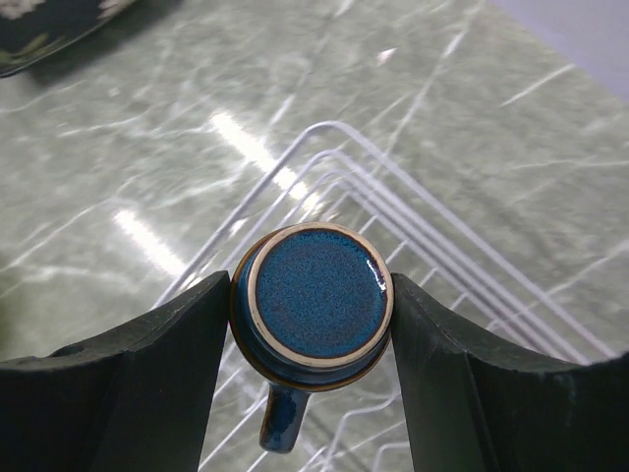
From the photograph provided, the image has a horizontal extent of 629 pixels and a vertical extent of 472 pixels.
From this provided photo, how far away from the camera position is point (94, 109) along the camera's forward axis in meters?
0.36

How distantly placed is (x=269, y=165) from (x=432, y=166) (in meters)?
0.14

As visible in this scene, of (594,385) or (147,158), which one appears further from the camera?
(147,158)

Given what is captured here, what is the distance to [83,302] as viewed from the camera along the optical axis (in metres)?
0.35

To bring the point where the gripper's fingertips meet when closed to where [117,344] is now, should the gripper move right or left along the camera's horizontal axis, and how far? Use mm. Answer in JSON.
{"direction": "left", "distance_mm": 37}

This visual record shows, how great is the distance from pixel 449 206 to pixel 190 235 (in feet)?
0.74

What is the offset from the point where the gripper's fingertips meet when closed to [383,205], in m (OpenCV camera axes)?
(0.058, -0.043, 0.178)

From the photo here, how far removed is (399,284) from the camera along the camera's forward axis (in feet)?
0.43

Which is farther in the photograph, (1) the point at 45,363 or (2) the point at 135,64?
(2) the point at 135,64

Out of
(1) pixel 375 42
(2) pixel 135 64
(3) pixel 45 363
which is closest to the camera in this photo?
(3) pixel 45 363

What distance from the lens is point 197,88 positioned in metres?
0.35

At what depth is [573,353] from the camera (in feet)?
1.00

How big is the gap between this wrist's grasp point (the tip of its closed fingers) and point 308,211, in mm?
189

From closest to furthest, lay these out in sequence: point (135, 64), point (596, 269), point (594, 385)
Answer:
point (594, 385) → point (596, 269) → point (135, 64)

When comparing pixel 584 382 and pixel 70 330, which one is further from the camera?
pixel 70 330

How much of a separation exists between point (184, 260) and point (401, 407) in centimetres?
22.6

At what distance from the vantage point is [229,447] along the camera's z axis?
1.090 ft

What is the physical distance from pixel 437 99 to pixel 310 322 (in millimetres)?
266

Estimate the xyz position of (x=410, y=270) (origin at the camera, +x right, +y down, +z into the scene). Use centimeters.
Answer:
(7.4, 3.1, 32.3)

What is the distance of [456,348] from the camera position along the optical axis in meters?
0.08

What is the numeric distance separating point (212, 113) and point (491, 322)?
301 millimetres

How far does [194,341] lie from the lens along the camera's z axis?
0.11m

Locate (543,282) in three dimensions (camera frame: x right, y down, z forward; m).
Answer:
(0.179, 0.040, 0.310)

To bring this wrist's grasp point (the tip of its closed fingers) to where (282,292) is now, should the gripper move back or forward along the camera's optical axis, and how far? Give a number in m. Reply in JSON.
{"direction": "back", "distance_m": 0.021}

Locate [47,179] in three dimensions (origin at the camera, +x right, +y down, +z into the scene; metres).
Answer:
(-0.262, -0.052, 0.366)

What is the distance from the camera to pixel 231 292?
0.463 ft
